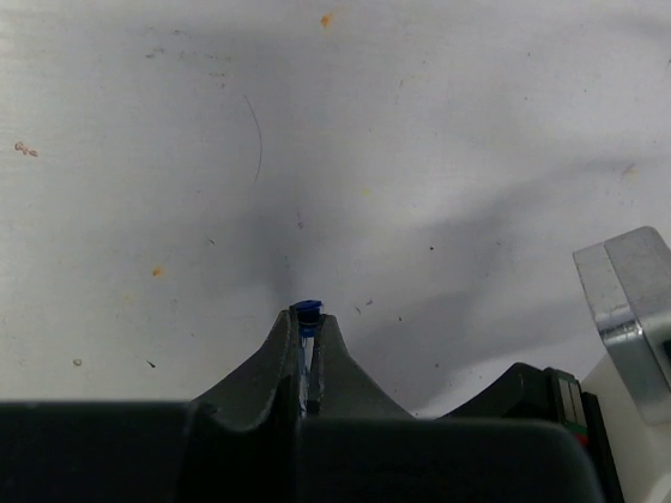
what is distance of the surface at (x=579, y=341) to the camera Around 32.0 centimetres
At what distance from the camera does the surface at (x=110, y=44) appear? Around 14.2 centimetres
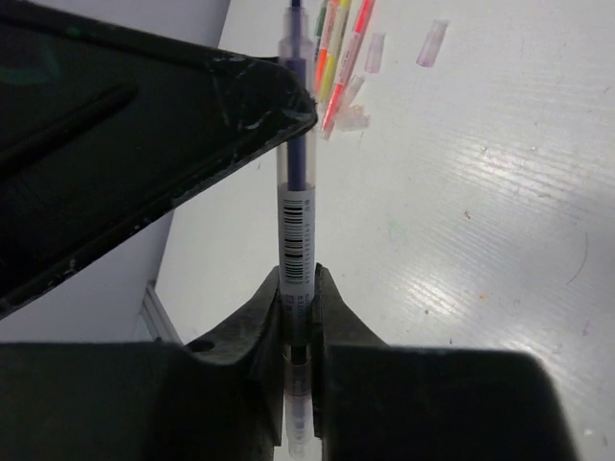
what is distance of the surface at (x=595, y=425) to the camera Around 19.6 centimetres
At what distance from the camera does the surface at (x=334, y=21) appear? Around 37.7 centimetres
